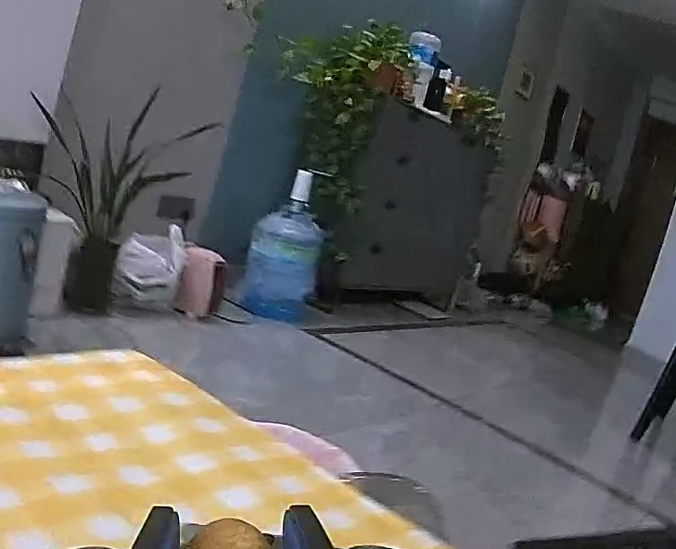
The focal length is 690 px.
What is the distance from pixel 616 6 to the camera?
438.2 centimetres

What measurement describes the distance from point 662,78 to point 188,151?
431.4 cm

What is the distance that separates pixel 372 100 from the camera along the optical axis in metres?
2.852

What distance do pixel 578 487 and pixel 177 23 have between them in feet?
6.613

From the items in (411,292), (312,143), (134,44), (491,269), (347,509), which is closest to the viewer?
(347,509)

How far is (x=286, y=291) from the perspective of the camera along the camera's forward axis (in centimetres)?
265.0

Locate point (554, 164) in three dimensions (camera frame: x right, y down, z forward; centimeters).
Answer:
(162.7, -84.2, 500.1)

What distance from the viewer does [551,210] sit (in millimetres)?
4937

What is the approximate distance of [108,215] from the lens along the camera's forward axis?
2.127 metres

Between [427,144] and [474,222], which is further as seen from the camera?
[474,222]

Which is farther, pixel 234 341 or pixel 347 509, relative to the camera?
pixel 234 341

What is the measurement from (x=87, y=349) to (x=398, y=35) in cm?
200.0

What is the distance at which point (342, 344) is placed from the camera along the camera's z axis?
102.87 inches

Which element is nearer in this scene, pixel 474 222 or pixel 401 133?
pixel 401 133

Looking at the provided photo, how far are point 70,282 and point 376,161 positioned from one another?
146.3 cm

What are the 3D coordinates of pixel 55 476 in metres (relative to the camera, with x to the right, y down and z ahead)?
(-0.211, 0.150, 0.474)

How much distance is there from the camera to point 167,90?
2353 mm

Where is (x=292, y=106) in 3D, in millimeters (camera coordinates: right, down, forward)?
(-176, -704, 2841)

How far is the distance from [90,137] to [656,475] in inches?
91.35

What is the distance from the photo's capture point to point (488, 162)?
374.3 centimetres

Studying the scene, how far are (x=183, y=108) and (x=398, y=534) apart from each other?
2.143 meters

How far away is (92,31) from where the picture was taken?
205.1 cm

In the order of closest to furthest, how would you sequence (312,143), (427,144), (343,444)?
(343,444), (312,143), (427,144)
